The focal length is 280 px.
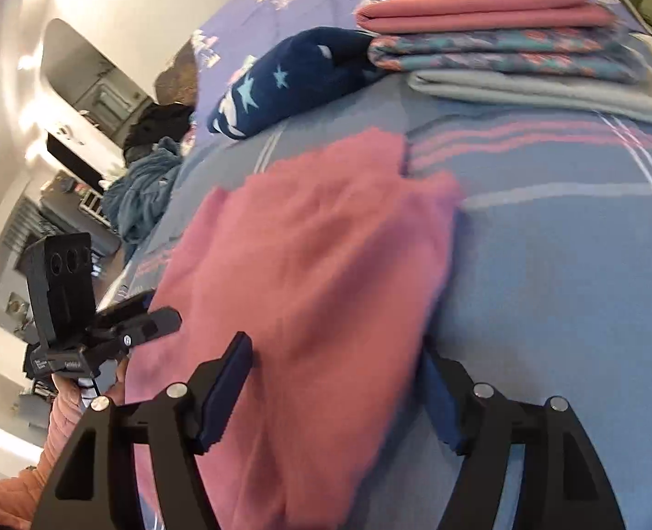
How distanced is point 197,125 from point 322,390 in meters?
1.211

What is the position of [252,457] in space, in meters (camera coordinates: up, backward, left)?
(-0.079, -0.094, 0.030)

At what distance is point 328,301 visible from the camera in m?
0.110

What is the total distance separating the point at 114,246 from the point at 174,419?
178.95 inches

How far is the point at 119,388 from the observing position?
0.190 meters

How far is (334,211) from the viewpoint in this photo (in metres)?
0.139

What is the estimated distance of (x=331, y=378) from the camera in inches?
3.86

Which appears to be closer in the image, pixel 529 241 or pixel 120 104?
pixel 529 241

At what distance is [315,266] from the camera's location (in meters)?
0.126

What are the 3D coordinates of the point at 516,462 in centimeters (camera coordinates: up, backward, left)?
(-6.6, -6.1, -6.4)

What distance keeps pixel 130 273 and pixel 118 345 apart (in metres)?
0.909

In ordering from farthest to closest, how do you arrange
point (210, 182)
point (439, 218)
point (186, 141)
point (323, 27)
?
point (186, 141) > point (210, 182) > point (323, 27) > point (439, 218)

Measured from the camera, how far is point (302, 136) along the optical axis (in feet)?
0.862

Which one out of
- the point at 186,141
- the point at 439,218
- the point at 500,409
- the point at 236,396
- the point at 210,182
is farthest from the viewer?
the point at 186,141

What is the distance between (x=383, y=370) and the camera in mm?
93

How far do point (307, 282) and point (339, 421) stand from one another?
6.0 centimetres

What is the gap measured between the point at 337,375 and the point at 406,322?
0.105 ft

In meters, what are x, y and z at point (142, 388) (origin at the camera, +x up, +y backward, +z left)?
(-0.097, -0.172, 0.144)

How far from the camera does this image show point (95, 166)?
8.021 ft

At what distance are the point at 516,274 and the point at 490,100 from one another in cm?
12.8

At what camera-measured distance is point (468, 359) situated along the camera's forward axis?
92mm

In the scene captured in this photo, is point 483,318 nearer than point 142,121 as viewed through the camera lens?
Yes

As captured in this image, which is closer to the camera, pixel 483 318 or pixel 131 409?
pixel 131 409
